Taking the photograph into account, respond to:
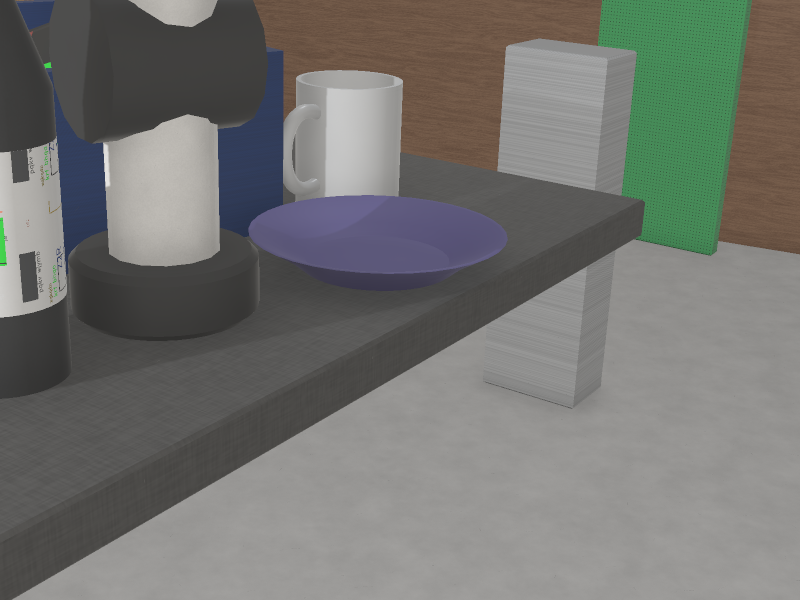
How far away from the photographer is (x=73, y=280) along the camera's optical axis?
0.616 metres

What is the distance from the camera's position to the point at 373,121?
2.622 ft

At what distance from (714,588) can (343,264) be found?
3.811 feet

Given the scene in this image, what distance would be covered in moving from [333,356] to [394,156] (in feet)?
0.865

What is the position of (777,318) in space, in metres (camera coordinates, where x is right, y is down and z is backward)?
(0.871, 0.043, -2.701)

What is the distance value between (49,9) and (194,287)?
0.447 m

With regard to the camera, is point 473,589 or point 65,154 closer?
point 65,154

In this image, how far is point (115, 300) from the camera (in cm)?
59.7

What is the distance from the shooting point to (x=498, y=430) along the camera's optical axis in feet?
6.950

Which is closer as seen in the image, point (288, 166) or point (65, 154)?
point (65, 154)

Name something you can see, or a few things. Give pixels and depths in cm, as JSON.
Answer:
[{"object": "plate", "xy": [377, 240], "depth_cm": 76.6}]

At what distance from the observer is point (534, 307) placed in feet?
7.196

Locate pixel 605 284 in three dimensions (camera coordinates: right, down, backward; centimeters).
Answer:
(38.6, -2.9, -220.1)

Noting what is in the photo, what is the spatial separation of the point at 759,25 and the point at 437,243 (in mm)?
2532

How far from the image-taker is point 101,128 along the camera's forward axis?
22.48 inches

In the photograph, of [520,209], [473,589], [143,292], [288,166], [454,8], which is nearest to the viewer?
[143,292]

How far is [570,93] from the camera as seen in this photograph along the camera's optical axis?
2.031 metres

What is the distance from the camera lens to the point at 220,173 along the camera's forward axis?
74.7cm
